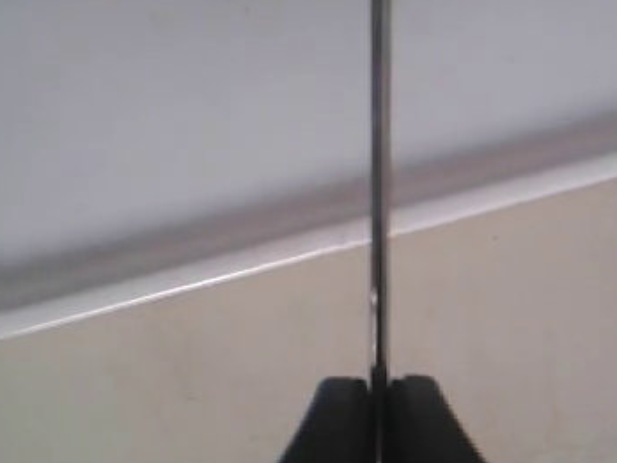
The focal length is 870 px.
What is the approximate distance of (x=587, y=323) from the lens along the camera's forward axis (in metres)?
0.22

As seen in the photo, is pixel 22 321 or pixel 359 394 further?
pixel 22 321

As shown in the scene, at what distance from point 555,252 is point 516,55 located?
0.178ft

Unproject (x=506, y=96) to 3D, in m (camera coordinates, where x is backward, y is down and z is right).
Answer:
(-0.230, -0.036, 0.053)

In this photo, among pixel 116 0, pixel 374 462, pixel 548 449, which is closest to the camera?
pixel 374 462

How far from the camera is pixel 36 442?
0.22m

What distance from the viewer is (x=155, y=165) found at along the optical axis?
0.23 m

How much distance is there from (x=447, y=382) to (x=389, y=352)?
1.7 cm

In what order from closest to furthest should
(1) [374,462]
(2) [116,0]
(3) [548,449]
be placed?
1. (1) [374,462]
2. (3) [548,449]
3. (2) [116,0]

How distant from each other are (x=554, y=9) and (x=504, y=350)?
0.307 ft

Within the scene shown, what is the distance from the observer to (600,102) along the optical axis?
22.9 centimetres

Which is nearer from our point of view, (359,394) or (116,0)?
(359,394)

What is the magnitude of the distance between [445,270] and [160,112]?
86 millimetres

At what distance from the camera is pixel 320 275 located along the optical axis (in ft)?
0.74

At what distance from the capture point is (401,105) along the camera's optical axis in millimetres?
231

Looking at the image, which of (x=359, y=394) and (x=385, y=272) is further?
(x=385, y=272)

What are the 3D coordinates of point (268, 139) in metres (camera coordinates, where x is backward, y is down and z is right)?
(-0.231, -0.024, -0.010)

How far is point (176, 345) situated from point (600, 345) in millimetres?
107

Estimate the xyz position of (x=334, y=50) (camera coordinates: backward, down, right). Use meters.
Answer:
(-0.234, -0.049, 0.007)

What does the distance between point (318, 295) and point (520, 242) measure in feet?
0.18

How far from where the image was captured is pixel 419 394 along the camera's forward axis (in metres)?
0.11

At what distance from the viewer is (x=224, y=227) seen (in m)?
0.23

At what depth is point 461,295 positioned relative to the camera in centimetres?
22.3
